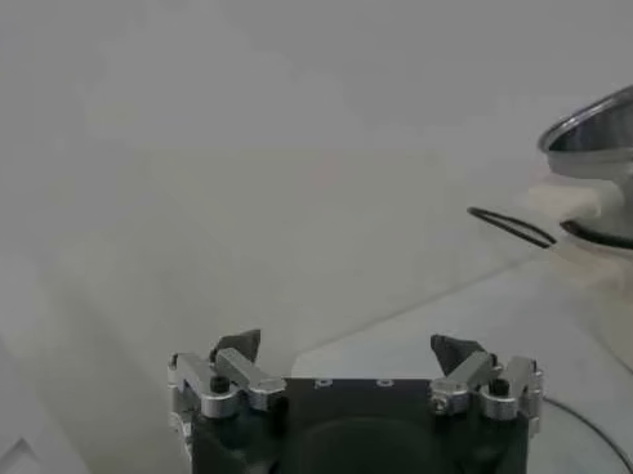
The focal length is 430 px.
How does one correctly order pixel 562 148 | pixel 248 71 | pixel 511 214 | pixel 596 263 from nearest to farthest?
pixel 596 263
pixel 562 148
pixel 248 71
pixel 511 214

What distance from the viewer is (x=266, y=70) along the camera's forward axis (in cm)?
58.3

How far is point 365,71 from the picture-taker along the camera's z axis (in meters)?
0.58

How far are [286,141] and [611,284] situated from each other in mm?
432

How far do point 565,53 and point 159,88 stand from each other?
565mm

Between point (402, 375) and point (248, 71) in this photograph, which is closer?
point (402, 375)

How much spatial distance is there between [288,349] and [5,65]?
57.6 cm

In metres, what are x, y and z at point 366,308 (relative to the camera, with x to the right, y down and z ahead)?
(0.081, 0.115, 0.682)

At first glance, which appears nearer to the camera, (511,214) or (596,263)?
(596,263)

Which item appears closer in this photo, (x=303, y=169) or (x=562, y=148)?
(x=562, y=148)

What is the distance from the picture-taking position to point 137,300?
26.39 inches

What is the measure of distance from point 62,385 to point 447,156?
0.72 metres

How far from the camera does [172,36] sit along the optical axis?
1.877 ft

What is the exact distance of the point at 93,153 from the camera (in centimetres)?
61.0

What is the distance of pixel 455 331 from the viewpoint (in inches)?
22.69

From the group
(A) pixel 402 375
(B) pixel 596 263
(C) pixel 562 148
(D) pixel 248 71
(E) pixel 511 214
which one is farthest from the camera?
(E) pixel 511 214

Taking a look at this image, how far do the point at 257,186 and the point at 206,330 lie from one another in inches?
9.87

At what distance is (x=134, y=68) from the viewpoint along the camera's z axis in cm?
58.2

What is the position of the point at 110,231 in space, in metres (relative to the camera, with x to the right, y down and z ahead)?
(-0.309, -0.009, 0.639)

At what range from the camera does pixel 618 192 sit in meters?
0.29

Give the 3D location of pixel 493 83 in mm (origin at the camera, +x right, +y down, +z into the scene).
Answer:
(248, -216, 589)

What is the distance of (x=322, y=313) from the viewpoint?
2.245 feet

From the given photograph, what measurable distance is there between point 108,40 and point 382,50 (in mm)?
370
